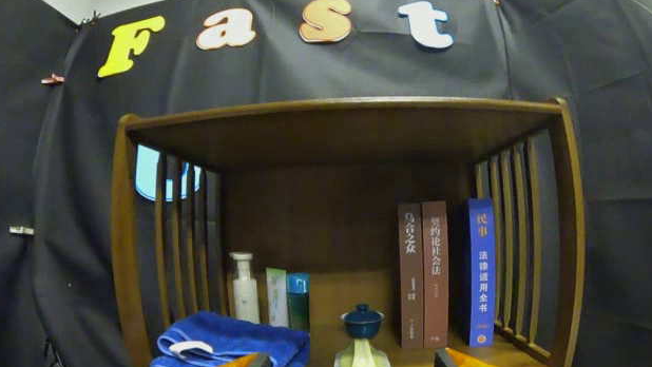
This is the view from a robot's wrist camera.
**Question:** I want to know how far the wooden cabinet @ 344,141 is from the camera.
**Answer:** 55.1 centimeters

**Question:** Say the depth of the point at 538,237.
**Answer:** 46.4 centimeters

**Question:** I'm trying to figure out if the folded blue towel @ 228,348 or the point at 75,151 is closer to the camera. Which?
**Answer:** the folded blue towel @ 228,348

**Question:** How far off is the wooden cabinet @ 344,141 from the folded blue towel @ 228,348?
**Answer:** 39.0 centimeters

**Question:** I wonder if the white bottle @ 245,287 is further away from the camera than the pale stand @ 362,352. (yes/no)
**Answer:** yes

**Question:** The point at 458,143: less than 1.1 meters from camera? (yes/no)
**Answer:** yes

